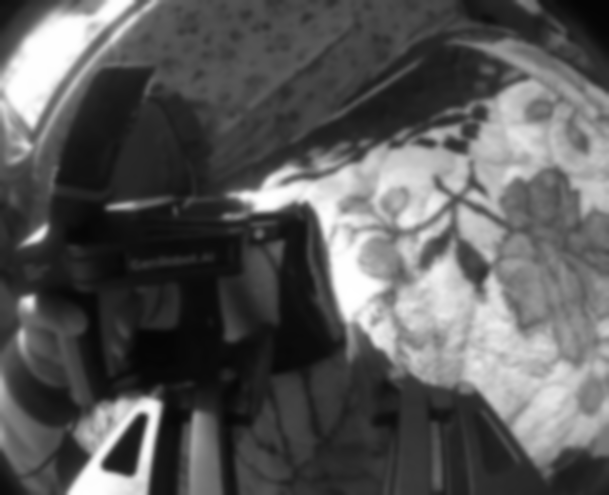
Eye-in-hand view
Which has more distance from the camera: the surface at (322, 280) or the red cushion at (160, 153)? The red cushion at (160, 153)
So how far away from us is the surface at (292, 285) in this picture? 139 mm
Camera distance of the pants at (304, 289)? 137 mm
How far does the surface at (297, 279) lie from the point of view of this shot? 140 mm
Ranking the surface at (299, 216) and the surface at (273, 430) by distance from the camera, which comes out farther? The surface at (299, 216)
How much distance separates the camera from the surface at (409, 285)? 122 mm
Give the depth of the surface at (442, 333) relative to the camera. 104 mm
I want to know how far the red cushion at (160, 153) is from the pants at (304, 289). 371 mm
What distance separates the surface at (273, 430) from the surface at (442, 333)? 111 mm
